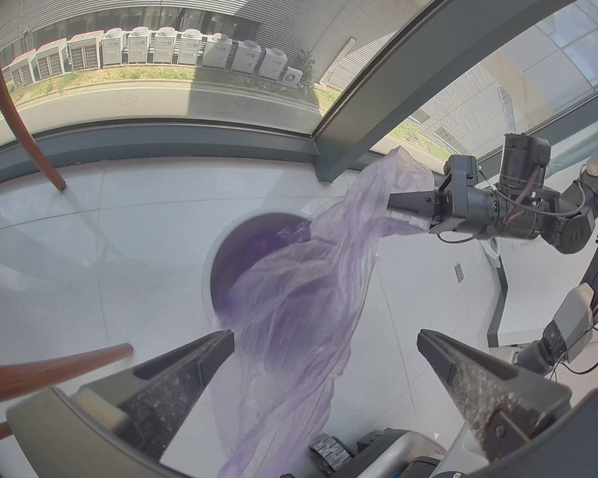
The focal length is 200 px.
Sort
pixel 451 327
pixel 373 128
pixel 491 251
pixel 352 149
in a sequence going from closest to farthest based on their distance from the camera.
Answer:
pixel 373 128 < pixel 352 149 < pixel 451 327 < pixel 491 251

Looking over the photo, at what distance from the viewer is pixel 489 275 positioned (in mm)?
1419

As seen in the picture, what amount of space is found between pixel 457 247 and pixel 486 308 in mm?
706

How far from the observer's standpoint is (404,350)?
1.991 ft

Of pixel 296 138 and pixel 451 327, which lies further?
pixel 451 327

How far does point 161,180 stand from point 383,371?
85.3cm

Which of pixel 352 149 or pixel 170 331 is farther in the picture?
pixel 352 149

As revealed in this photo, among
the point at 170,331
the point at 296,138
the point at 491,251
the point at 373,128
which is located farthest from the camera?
the point at 491,251

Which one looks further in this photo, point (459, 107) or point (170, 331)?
point (459, 107)

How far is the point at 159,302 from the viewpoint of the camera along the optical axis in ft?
1.172

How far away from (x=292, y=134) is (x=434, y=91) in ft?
1.430

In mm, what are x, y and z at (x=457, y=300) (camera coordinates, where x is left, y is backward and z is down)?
(-929, -917, 371)

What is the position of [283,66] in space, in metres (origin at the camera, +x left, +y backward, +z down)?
(0.047, -0.387, -0.421)

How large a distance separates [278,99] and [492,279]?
2466mm

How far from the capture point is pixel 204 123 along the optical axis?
47.3 centimetres

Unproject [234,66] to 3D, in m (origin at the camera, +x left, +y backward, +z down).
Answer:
(0.160, -0.360, -0.399)

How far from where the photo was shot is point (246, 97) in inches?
17.82

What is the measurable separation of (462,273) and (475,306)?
0.306 m

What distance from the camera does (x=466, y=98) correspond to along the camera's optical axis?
1.738 ft

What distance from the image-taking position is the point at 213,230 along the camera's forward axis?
1.497ft

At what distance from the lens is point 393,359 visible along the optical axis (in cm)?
57.2

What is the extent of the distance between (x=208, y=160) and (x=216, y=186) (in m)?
0.085

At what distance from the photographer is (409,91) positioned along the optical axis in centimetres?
32.9
